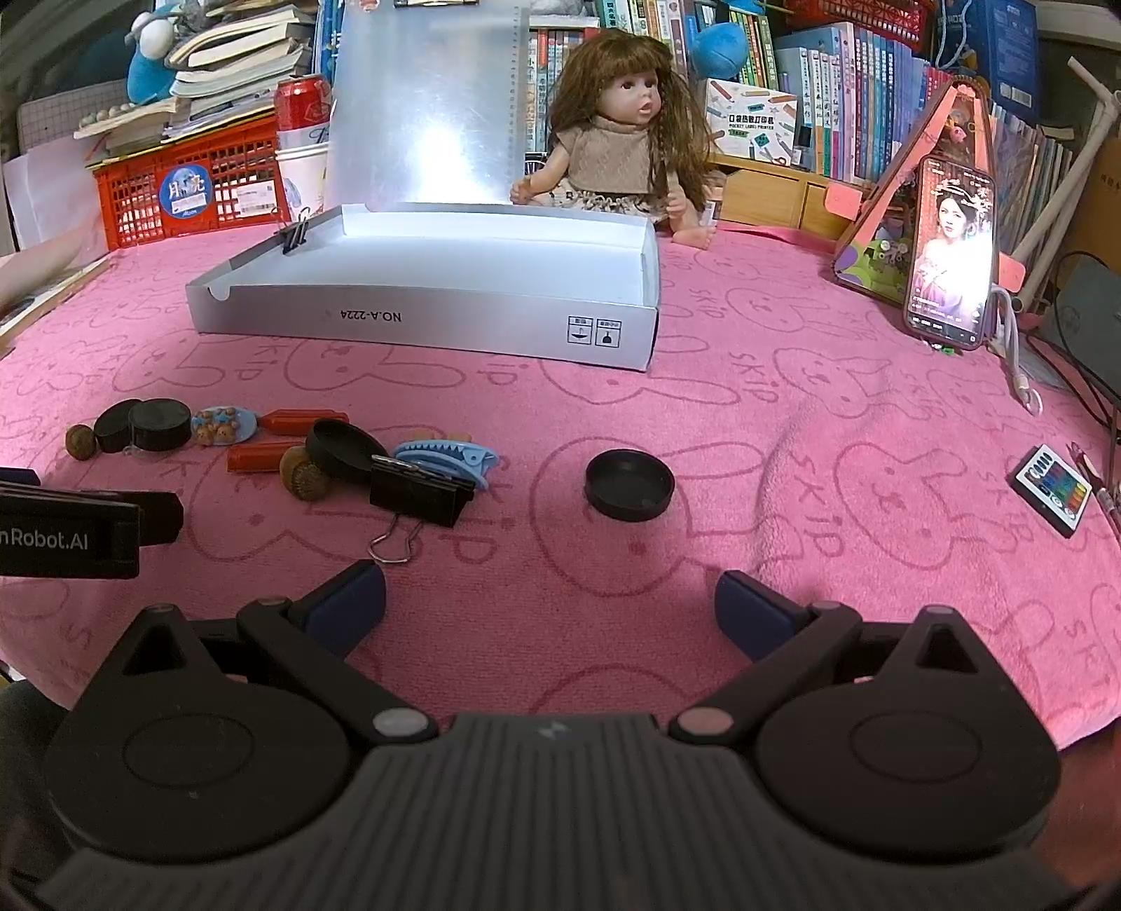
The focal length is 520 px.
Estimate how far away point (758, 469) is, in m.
0.213
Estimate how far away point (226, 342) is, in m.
0.283
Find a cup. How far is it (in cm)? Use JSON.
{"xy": [301, 165], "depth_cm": 47.2}
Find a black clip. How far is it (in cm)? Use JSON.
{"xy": [403, 488], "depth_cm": 17.4}
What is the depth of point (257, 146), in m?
0.502
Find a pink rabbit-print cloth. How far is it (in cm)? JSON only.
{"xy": [842, 460], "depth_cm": 22.2}
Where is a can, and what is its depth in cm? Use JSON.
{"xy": [305, 96], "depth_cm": 42.3}
